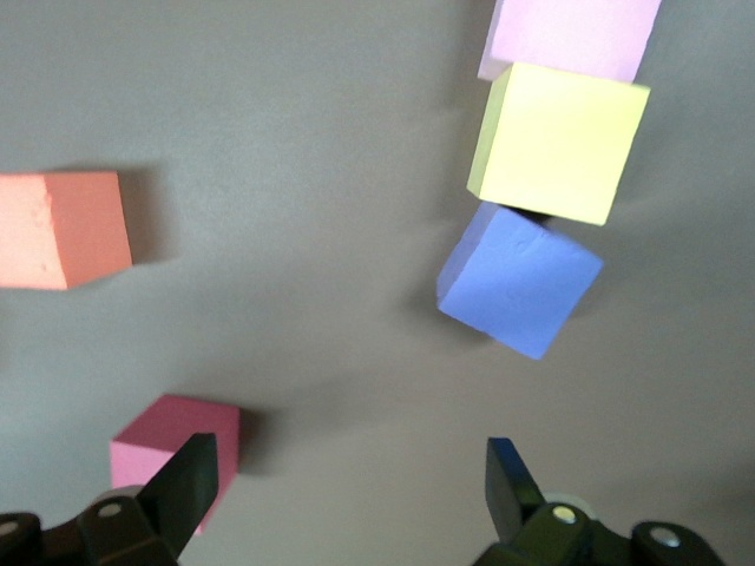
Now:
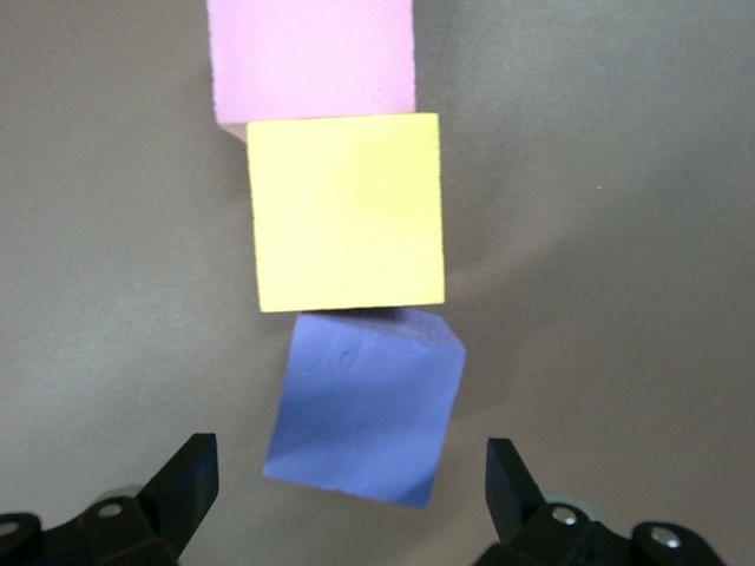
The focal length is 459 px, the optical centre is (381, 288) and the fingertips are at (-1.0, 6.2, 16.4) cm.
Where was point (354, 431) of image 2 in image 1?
[509, 296]
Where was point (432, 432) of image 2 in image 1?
[560, 312]
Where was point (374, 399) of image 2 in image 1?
[530, 278]
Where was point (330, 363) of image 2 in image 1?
[509, 246]
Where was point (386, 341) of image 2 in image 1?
[552, 241]
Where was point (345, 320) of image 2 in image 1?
[528, 219]
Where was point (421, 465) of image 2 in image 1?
[545, 332]
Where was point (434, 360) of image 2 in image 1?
[580, 263]
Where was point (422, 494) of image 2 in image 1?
[539, 351]
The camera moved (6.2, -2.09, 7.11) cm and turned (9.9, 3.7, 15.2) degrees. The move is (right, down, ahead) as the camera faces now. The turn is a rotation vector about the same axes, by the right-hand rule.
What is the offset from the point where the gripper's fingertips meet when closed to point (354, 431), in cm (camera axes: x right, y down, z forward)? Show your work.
Match in image 1: (509, 296)
Lens distortion: small
With the camera's turn undone = (509, 296) rotated by (-9.9, -3.7, -15.2) degrees = (487, 345)
Parallax in x = 487 − 354 = 133 px
Pixels from centre = 487 − 381 = 106 px
Depth = (focal length × move right − pixels from centre × move ahead) ÷ parallax = (459 × 6.2 − 106 × 7.11) ÷ 133 = (2845.8 − 753.66) ÷ 133 = 2092.14 ÷ 133 = 15.7 cm
Right of the camera = (x − centre x) × depth ÷ focal length = (354 − 381) × 15.7 ÷ 459 = -0.9 cm
Down from the camera = (y − centre y) × depth ÷ focal length = (431 − 288) × 15.7 ÷ 459 = 4.9 cm
From the fingertips = (right, down, depth) − fingertips = (-0.9, 4.9, 15.7) − (-1.0, 6.2, 16.4) = (0.1, -1.3, -0.7) cm
If I closed now, would that point be between the fingertips? maybe
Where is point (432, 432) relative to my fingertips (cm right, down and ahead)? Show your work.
Match in image 1: (560, 312)
Lens distortion: small
With the camera's turn undone = (560, 312) rotated by (-9.9, -3.7, -15.2) degrees = (540, 346)
Parallax in x = 540 − 432 = 108 px
Pixels from centre = 540 − 381 = 159 px
Depth = (focal length × move right − pixels from centre × move ahead) ÷ parallax = (459 × 6.2 − 159 × 7.11) ÷ 108 = (2845.8 − 1130.49) ÷ 108 = 1715.31 ÷ 108 = 15.9 cm
Right of the camera = (x − centre x) × depth ÷ focal length = (432 − 381) × 15.9 ÷ 459 = 1.8 cm
Down from the camera = (y − centre y) × depth ÷ focal length = (432 − 288) × 15.9 ÷ 459 = 5.0 cm
From the fingertips = (right, down, depth) − fingertips = (1.8, 5.0, 15.9) − (-1.0, 6.2, 16.4) = (2.8, -1.2, -0.5) cm
If I closed now, would that point be between the fingertips? maybe
